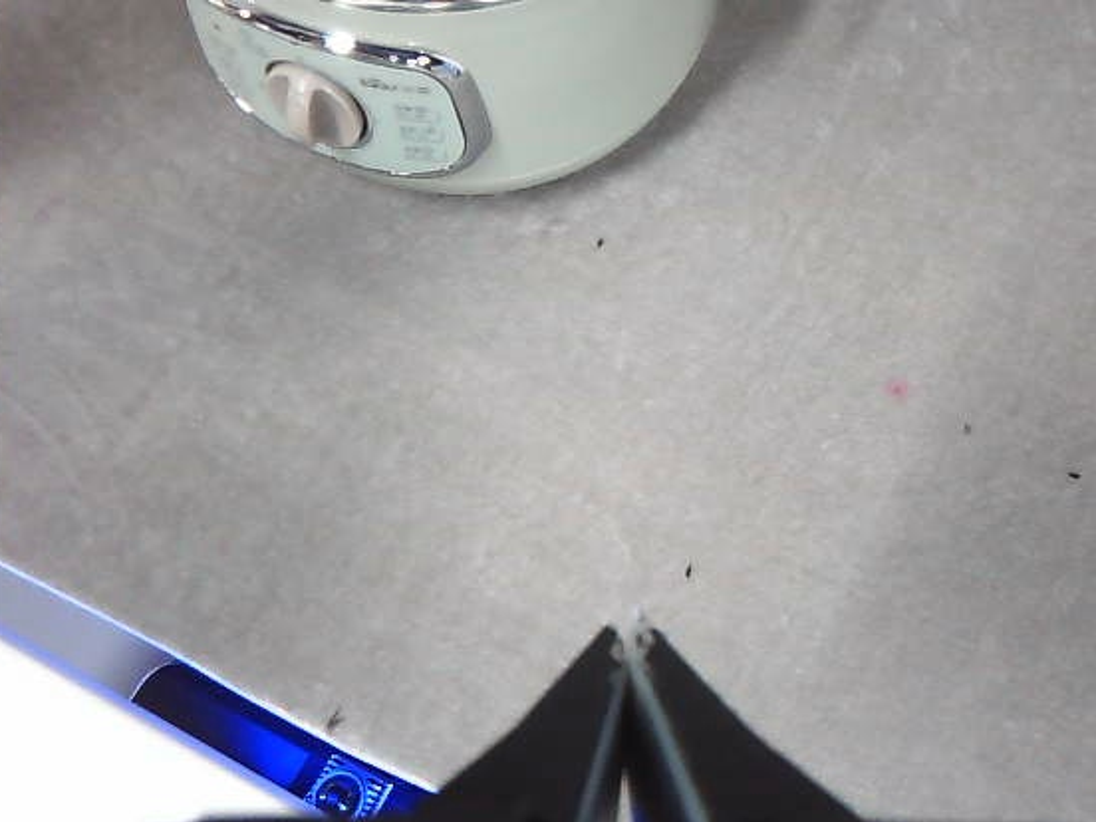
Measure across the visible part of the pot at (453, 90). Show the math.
Real size ~ 19.1 cm
Opposite edges: (233, 98), (670, 98)
Size in pixels = 670 - 233 = 437 px
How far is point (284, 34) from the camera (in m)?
0.325
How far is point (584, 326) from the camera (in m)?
0.431
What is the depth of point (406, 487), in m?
0.408
